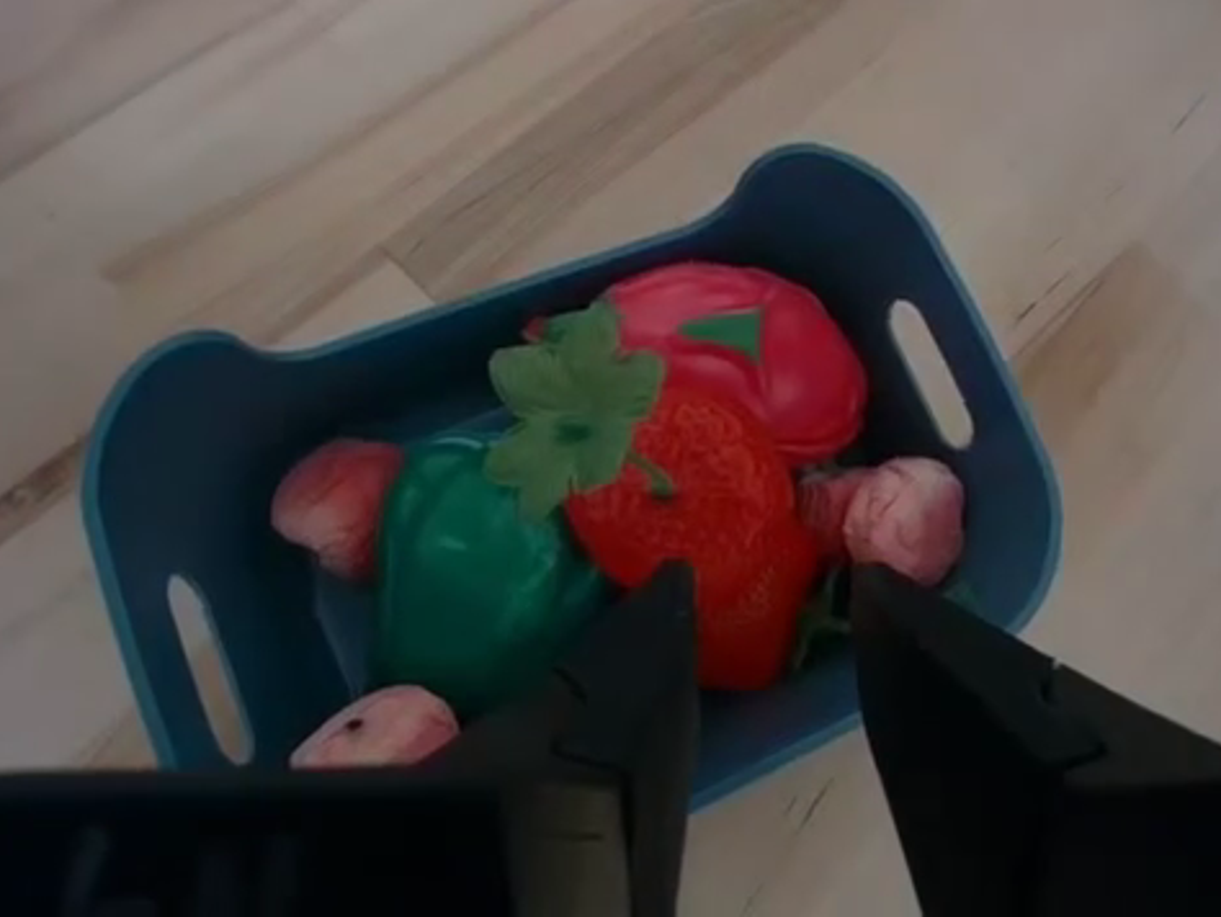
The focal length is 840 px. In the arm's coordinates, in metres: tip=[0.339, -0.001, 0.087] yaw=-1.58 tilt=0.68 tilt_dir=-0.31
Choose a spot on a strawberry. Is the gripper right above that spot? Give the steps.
Strawberry: pixel (694, 519)
Going straight down, the gripper lands at: (652, 653)
Offset right in the image ≈ -0.003 m
Offset up in the image ≈ 0.019 m
Image right, in the arm's axes = (cos(yaw), sin(yaw)) = (cos(-1.58), sin(-1.58)) = (-0.009, -1.000)
Image up, in the arm's axes = (-sin(yaw), cos(yaw)) = (1.000, -0.009)
Move = offset right × image right + offset up × image up = -0.003 × (-0.009, -1.000) + 0.019 × (1.000, -0.009) = (0.019, 0.003) m
Target = tip + move = (0.339, -0.001) + (0.019, 0.003) = (0.358, 0.002) m
Length of the move = √(0.019² + 0.003²) = 0.019 m
Lined up (within 0.02 m)? 0.019 < 0.02, so yes
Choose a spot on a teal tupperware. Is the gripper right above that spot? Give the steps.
Teal tupperware: pixel (993, 452)
Going straight down, the gripper lands at: (652, 653)
Offset right in the image ≈ 0.058 m
Offset up in the image ≈ 0.037 m
Image right, in the arm's axes = (cos(yaw), sin(yaw)) = (cos(-1.58), sin(-1.58)) = (-0.009, -1.000)
Image up, in the arm's axes = (-sin(yaw), cos(yaw)) = (1.000, -0.009)
Move = offset right × image right + offset up × image up = 0.058 × (-0.009, -1.000) + 0.037 × (1.000, -0.009) = (0.036, -0.058) m
Target = tip + move = (0.339, -0.001) + (0.036, -0.058) = (0.375, -0.059) m
Length of the move = √(0.036² + (-0.058)²) = 0.068 m
Lined up (within 0.02 m)? 0.068 ≥ 0.02, so no
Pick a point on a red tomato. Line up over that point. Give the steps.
Red tomato: pixel (743, 349)
Going straight down, the gripper lands at: (652, 653)
Offset right in the image ≈ 0.007 m
Offset up in the image ≈ 0.054 m
Image right, in the arm's axes = (cos(yaw), sin(yaw)) = (cos(-1.58), sin(-1.58)) = (-0.009, -1.000)
Image up, in the arm's axes = (-sin(yaw), cos(yaw)) = (1.000, -0.009)
Move = offset right × image right + offset up × image up = 0.007 × (-0.009, -1.000) + 0.054 × (1.000, -0.009) = (0.054, -0.007) m
Target = tip + move = (0.339, -0.001) + (0.054, -0.007) = (0.393, -0.008) m
Length of the move = √(0.054² + (-0.007)²) = 0.054 m
Already lined up (within 0.02 m)? 0.054 ≥ 0.02, so no
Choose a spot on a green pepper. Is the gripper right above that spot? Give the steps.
Green pepper: pixel (475, 570)
Going straight down, the gripper lands at: (652, 653)
Offset right in the image ≈ -0.040 m
Offset up in the image ≈ 0.011 m
Image right, in the arm's axes = (cos(yaw), sin(yaw)) = (cos(-1.58), sin(-1.58)) = (-0.009, -1.000)
Image up, in the arm's axes = (-sin(yaw), cos(yaw)) = (1.000, -0.009)
Move = offset right × image right + offset up × image up = -0.040 × (-0.009, -1.000) + 0.011 × (1.000, -0.009) = (0.011, 0.040) m
Target = tip + move = (0.339, -0.001) + (0.011, 0.040) = (0.350, 0.039) m
Length of the move = √(0.011² + 0.040²) = 0.041 m
Lined up (within 0.02 m)? 0.041 ≥ 0.02, so no
